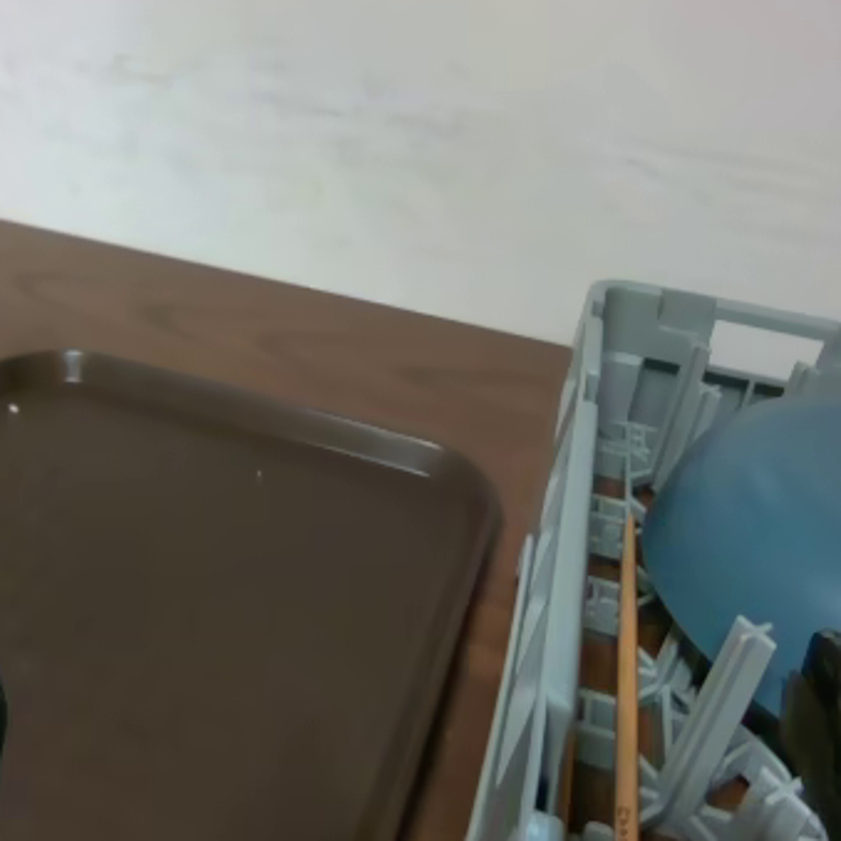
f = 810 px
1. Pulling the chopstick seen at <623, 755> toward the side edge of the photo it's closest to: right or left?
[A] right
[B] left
[A] right
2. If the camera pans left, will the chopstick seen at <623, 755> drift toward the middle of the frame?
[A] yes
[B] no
[B] no
